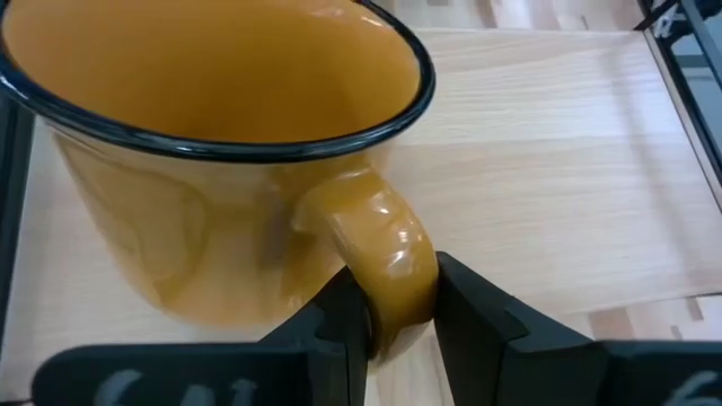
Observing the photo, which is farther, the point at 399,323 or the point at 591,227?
the point at 591,227

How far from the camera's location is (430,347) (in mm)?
192

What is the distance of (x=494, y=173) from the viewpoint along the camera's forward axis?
0.713 feet

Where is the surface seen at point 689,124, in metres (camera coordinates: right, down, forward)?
(0.227, -0.058, 0.253)

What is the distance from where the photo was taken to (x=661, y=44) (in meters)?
0.266

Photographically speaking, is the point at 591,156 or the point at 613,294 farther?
the point at 591,156

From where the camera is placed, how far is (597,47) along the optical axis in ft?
0.861

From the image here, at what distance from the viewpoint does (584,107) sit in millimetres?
244

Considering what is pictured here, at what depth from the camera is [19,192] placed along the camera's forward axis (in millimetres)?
180

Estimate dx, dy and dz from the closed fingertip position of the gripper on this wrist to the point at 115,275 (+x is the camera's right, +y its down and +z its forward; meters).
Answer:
(-0.126, 0.013, 0.058)

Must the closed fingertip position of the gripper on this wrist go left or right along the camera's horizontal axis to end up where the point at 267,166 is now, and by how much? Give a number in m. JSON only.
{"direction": "left", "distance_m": 0.031}

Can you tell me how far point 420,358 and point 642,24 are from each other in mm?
294

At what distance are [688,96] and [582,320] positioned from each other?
0.611ft

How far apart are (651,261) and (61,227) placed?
0.319 metres

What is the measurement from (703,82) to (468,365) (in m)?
0.298

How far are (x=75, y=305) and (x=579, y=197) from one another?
0.272m

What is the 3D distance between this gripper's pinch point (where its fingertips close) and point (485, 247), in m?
0.109

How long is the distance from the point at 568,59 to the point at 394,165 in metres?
0.157

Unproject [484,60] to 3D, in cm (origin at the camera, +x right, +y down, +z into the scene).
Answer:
(8.0, -9.7, 24.2)

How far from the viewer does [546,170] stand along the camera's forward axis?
224 mm

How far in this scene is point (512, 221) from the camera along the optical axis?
0.210 m

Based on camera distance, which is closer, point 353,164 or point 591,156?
point 353,164

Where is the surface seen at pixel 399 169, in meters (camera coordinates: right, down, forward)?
(0.020, -0.021, 0.208)

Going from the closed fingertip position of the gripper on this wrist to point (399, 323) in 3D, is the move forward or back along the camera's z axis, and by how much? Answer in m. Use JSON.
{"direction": "back", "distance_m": 0.026}

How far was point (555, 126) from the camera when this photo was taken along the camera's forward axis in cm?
23.5

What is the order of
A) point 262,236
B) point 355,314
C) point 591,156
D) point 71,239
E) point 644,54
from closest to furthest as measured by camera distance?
point 355,314
point 262,236
point 71,239
point 591,156
point 644,54

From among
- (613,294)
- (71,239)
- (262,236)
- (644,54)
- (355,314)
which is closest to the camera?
(355,314)
